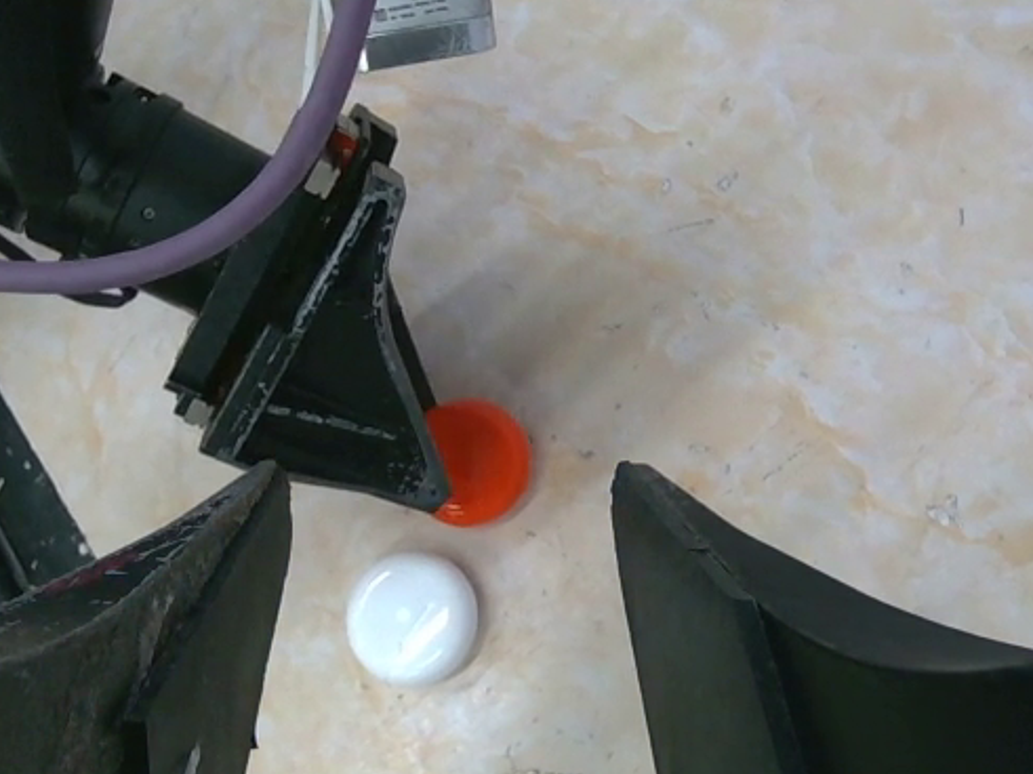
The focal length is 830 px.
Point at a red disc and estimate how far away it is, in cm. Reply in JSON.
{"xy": [480, 438], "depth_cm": 31.2}
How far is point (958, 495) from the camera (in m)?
0.290
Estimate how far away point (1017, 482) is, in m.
0.287
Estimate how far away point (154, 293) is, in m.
0.241
